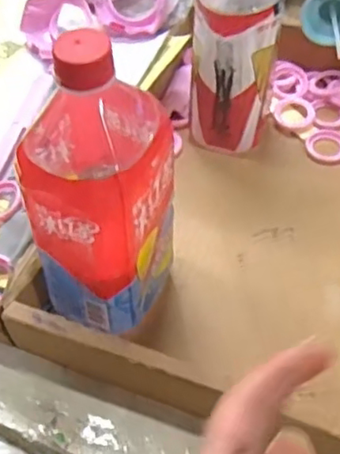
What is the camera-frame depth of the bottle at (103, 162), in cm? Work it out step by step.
Edge pixels: (92, 27), (92, 327)
Physical size across the view ≈ 18.7 cm
Size in the image = 327 − 27 = 300 px
Focal length ≈ 630 px
Distance = focal length × physical size ÷ size in the image = 630 × 18.7 ÷ 300 = 39.3 cm
